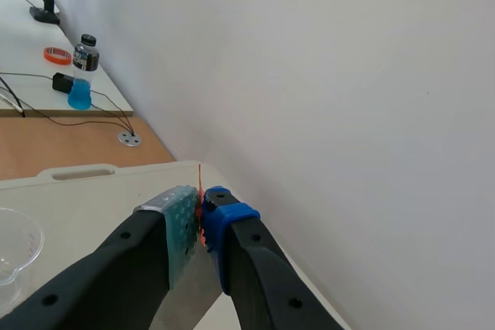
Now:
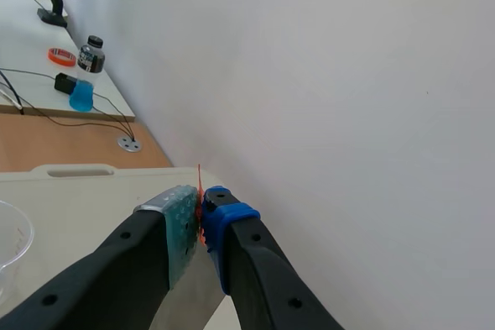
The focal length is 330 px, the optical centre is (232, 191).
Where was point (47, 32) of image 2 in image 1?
[40, 30]
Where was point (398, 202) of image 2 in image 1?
[390, 185]
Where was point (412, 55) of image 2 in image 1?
[397, 41]
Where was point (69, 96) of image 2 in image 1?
[67, 96]
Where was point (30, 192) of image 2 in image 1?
[37, 197]
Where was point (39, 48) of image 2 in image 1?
[33, 47]
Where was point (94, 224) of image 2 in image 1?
[99, 223]
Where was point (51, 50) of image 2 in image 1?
[46, 50]
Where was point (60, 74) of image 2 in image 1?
[57, 74]
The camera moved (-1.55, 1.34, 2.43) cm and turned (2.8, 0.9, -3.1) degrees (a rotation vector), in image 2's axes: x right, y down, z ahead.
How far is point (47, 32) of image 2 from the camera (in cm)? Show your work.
Same point in image 1: (40, 30)
Lens distortion: small
Without the rotation = (40, 30) rotated by (-2.8, -0.9, 3.1) degrees = (46, 38)
Parallax in y = 38 - 32 = 6 px, too small to triangulate
Depth by eye ≈ 128.1 cm
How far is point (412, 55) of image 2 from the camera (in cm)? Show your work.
Same point in image 1: (397, 41)
Lens distortion: small
Without the rotation = (397, 41) rotated by (-2.8, -0.9, 3.1) degrees = (395, 70)
Parallax in x = 395 - 412 = -17 px
Pixels from centre = 395 - 232 = 163 px
Depth = (focal length × move right - pixels from centre × move ahead) / parallax = (330 × (-1.55) - 163 × 2.43) / (-17) = (-511.5 - 396.09) / (-17) = -907.59 / (-17) = 53.4 cm
